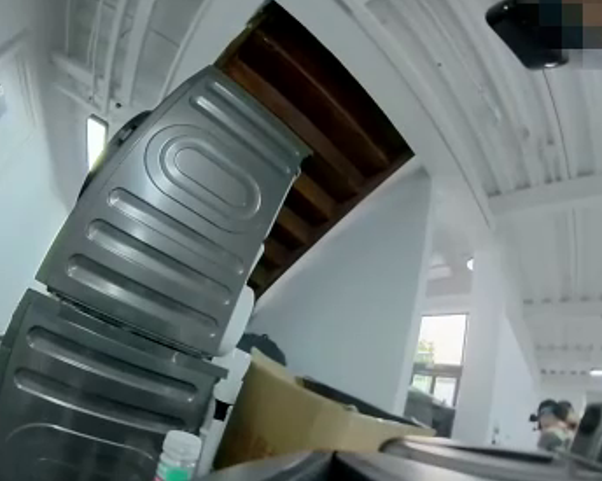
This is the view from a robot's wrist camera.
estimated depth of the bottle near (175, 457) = 0.20 metres.
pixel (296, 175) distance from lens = 0.97 metres.
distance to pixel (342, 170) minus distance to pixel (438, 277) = -0.84 metres.
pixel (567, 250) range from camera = 1.86 metres.
